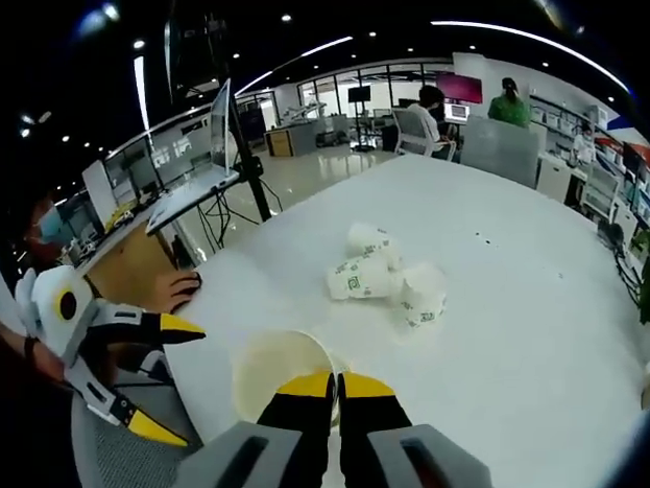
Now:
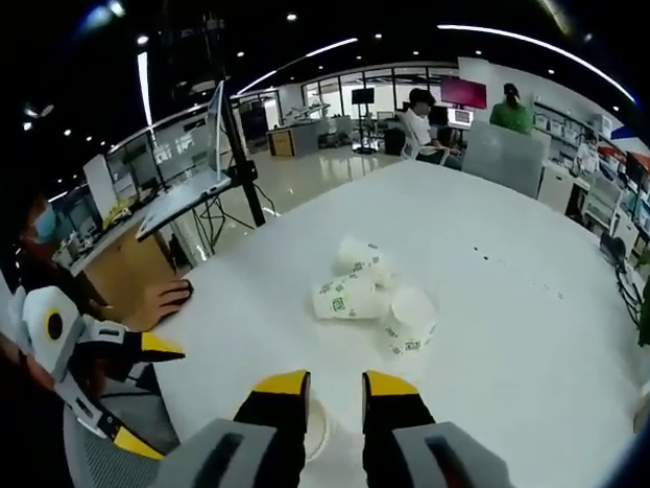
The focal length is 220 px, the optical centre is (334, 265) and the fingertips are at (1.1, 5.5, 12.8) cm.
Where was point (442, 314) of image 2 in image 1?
[451, 291]
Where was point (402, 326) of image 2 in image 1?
[417, 298]
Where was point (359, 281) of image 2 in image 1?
[372, 261]
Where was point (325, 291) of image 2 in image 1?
[340, 271]
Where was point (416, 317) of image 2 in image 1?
[430, 288]
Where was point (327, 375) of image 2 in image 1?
[346, 351]
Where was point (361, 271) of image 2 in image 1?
[373, 253]
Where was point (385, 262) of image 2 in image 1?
[394, 246]
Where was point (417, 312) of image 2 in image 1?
[432, 284]
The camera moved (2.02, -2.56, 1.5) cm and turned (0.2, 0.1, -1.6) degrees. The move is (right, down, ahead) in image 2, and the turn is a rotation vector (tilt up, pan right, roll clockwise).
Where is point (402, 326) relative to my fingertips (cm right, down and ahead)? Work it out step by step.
Same point in image 1: (417, 298)
Lens distortion: too large to triangulate
Estimated depth ~ 21.0 cm
Right of the camera ~ 6.9 cm
Down from the camera ~ 6.2 cm
Offset = (right, down, depth) - fingertips = (6.9, 6.2, 21.0) - (1.1, 5.5, 12.8) = (5.8, 0.7, 8.2) cm
Between the fingers? no
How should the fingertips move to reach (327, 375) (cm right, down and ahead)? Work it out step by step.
Same point in image 1: (346, 351)
Lens distortion: too large to triangulate
Estimated depth ~ 25.0 cm
Right of the camera ~ -0.9 cm
Down from the camera ~ 13.7 cm
Offset = (right, down, depth) - fingertips = (-0.9, 13.7, 25.0) - (1.1, 5.5, 12.8) = (-2.0, 8.2, 12.2) cm
Between the fingers? no
